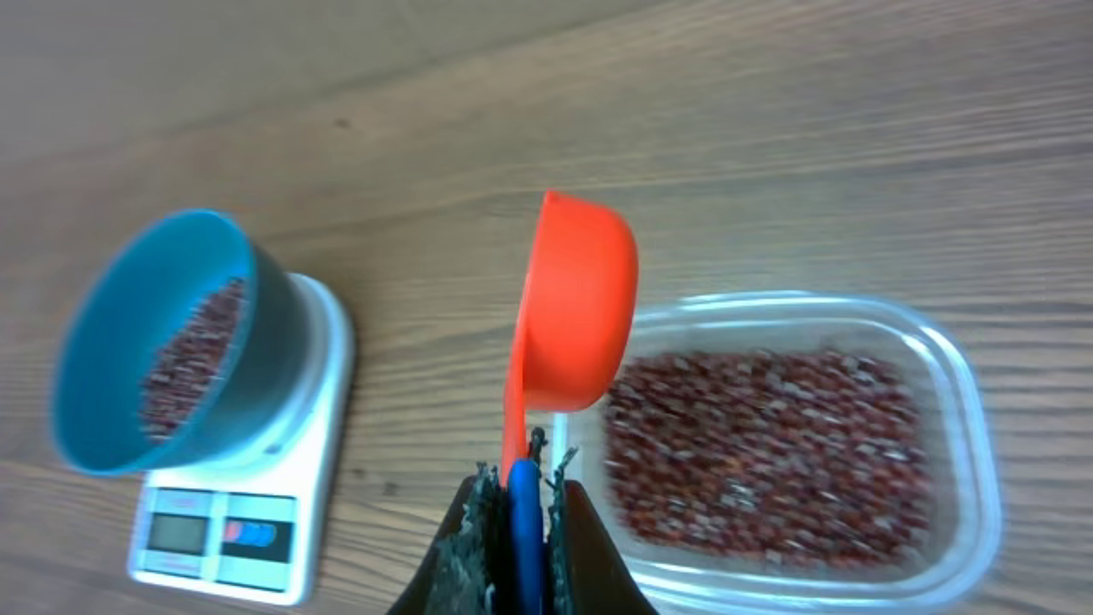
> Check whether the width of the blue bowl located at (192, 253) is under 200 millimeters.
Yes.
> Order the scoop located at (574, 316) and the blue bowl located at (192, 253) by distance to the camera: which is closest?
The scoop.
